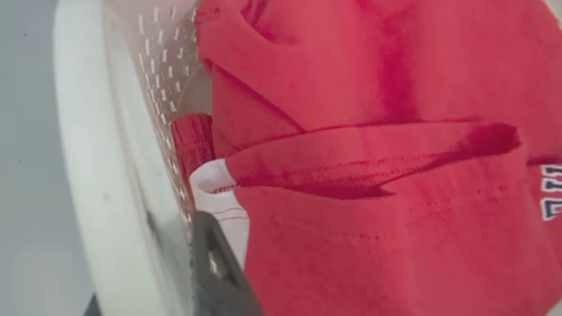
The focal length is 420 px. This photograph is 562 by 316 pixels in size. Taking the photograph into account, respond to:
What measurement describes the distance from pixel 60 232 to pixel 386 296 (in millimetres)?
170

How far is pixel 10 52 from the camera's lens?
222mm

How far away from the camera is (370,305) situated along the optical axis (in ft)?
0.47

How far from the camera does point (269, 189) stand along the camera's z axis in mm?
138

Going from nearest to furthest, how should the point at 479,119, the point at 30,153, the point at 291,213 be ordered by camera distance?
the point at 291,213
the point at 479,119
the point at 30,153

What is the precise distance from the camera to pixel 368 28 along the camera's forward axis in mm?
166

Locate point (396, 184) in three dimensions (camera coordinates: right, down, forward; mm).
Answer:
(35, 8, 145)

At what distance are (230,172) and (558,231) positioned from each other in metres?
0.14

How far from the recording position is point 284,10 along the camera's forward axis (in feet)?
0.50

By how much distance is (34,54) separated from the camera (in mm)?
225

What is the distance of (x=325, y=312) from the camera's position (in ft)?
0.47

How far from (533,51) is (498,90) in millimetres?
23

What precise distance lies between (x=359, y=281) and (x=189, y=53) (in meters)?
0.10

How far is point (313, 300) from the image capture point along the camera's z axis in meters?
0.14

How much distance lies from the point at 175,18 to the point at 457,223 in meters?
0.12

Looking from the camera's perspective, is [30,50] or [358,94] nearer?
[358,94]

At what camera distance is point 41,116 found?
222 millimetres

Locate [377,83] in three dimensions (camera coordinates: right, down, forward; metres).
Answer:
(0.034, -0.027, 0.167)

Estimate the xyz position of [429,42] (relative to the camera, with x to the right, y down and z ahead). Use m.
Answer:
(0.051, -0.041, 0.165)

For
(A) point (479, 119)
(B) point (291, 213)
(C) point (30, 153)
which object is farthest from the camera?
(C) point (30, 153)

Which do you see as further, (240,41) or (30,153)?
(30,153)

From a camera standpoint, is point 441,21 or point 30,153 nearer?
point 441,21

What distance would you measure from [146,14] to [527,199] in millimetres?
144
